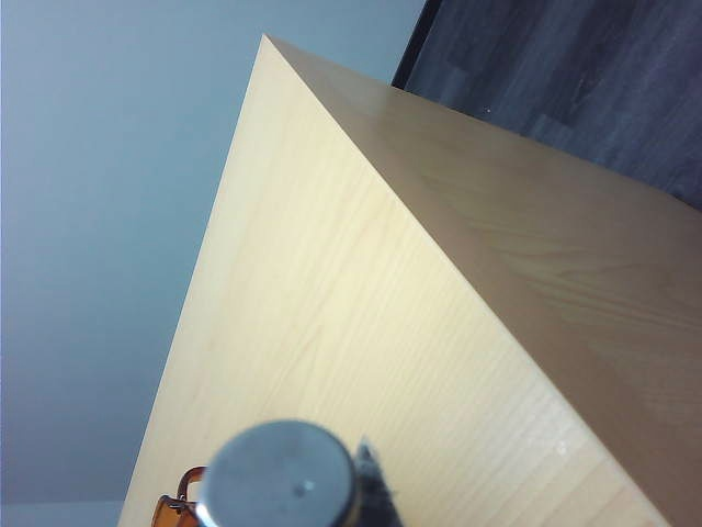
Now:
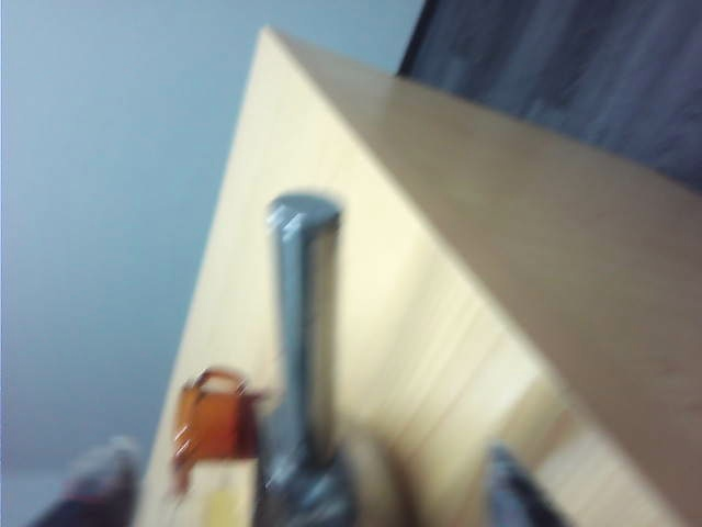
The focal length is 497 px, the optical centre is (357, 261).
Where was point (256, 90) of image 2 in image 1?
[253, 107]
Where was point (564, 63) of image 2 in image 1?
[571, 77]
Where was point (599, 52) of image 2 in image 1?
[609, 67]
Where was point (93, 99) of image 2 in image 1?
[74, 101]
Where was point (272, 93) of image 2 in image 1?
[274, 114]
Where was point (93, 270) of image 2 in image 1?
[71, 280]
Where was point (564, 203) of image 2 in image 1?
[631, 264]
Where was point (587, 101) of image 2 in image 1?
[596, 119]
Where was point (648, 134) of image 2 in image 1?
[663, 156]
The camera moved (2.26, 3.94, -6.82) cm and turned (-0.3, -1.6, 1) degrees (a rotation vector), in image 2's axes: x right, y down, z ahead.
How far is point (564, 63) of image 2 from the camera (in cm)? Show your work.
In image 1: (571, 77)
Lens distortion: small
With the camera's turn undone = (571, 77) rotated by (0.3, 1.6, -1) degrees = (585, 68)
Parallax in x = 585 - 564 = 21 px
Pixels from centre = 585 - 357 = 228 px
Depth = (focal length * move right - pixels from centre * move ahead) / parallax = (497 * 2.26 - 228 * (-6.82)) / 21 = (1123.22 - (-1554.96)) / 21 = 2678.18 / 21 = 127.5 cm
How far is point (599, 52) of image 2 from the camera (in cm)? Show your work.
In image 1: (609, 67)
Lens distortion: small
With the camera's turn undone = (609, 67) rotated by (0.3, 1.6, -1) degrees = (624, 57)
Parallax in x = 624 - 599 = 25 px
Pixels from centre = 624 - 357 = 267 px
Depth = (focal length * move right - pixels from centre * move ahead) / parallax = (497 * 2.26 - 267 * (-6.82)) / 25 = (1123.22 - (-1820.94)) / 25 = 2944.16 / 25 = 117.8 cm
